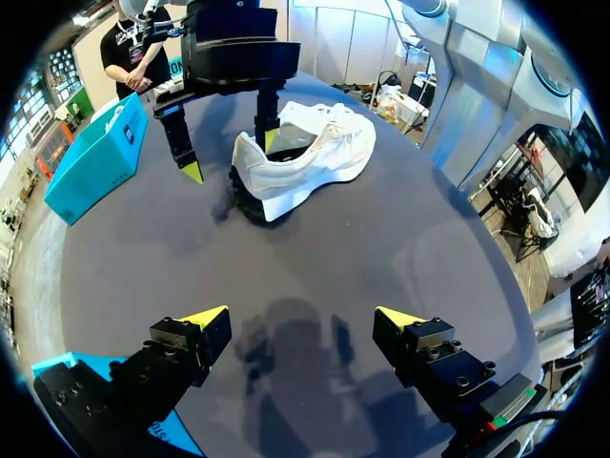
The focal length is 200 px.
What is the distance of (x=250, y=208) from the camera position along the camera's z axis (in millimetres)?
286

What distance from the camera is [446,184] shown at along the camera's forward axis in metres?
0.344

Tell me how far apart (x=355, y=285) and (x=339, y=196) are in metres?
0.144

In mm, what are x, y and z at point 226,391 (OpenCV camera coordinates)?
(-93, 190, 174)

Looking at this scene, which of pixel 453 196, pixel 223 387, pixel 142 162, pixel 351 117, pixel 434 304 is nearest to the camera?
pixel 223 387

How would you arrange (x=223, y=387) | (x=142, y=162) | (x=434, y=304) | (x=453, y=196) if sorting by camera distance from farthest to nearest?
(x=142, y=162) > (x=453, y=196) > (x=434, y=304) > (x=223, y=387)

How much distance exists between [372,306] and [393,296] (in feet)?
0.110

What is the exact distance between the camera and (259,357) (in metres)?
0.200

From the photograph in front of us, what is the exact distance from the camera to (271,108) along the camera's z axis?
0.636 feet

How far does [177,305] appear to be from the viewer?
0.222 metres

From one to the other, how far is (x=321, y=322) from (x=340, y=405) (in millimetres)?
113

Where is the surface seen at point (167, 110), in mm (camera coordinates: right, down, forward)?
(-114, -103, 116)

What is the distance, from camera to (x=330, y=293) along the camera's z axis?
0.240 metres

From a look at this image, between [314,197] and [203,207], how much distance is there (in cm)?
18.1

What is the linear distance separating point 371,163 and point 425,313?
0.280 metres

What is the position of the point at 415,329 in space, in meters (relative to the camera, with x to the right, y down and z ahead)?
(0.047, 0.041, 0.069)

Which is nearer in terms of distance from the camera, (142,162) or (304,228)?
(304,228)

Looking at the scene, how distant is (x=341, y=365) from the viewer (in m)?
0.197

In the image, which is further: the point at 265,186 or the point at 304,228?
the point at 304,228

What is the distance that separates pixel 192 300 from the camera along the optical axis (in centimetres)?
22.8

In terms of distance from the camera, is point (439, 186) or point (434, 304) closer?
point (434, 304)

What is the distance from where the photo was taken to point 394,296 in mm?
238
